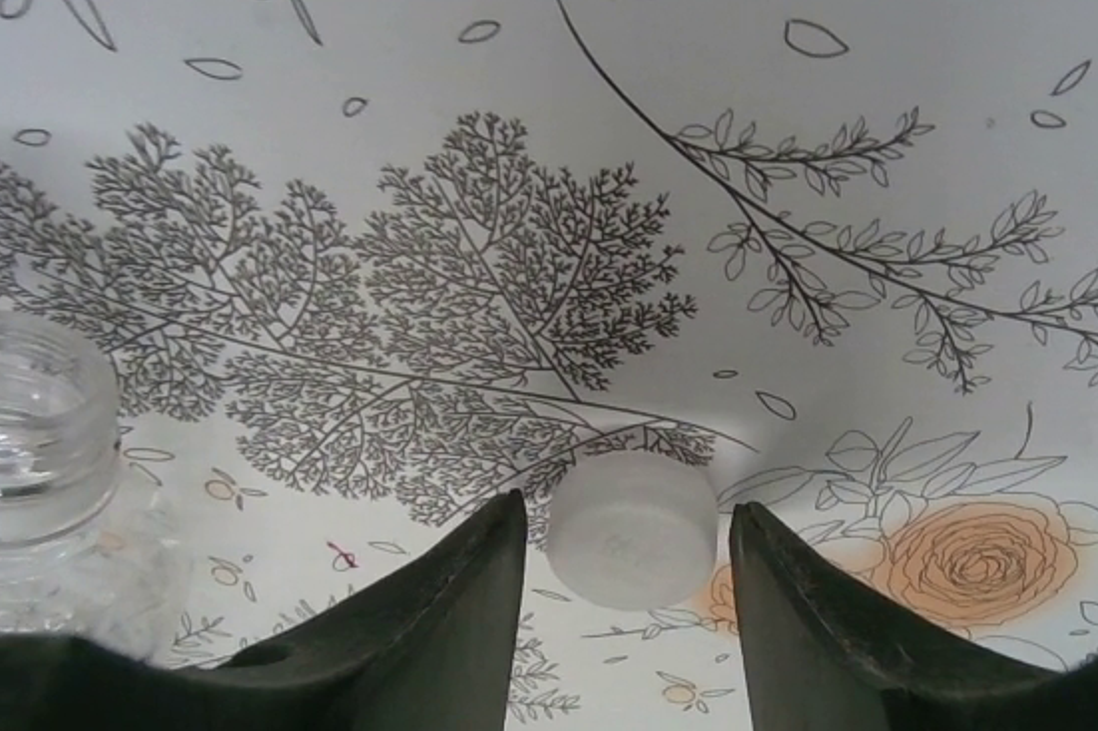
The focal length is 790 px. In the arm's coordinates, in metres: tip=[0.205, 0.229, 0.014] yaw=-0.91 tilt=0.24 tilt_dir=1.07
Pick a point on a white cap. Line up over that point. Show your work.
White cap: pixel (632, 526)
Where the gripper would land: (626, 513)
Offset right in the image ≈ 0.002 m
Offset up in the image ≈ 0.002 m
Image right, in the arm's axes = (cos(yaw), sin(yaw)) = (cos(-0.91), sin(-0.91)) = (0.614, -0.790)
Image up, in the arm's axes = (-sin(yaw), cos(yaw)) = (0.790, 0.614)
Move = offset right · image right + offset up · image up = 0.002 · (0.614, -0.790) + 0.002 · (0.790, 0.614) = (0.003, 0.000) m
Target = tip + move = (0.205, 0.229) + (0.003, 0.000) = (0.208, 0.229) m
Distance to move = √(0.003² + 0.000²) = 0.003 m
Lined up to begin with (within 0.02 m)? 0.003 < 0.02, so yes
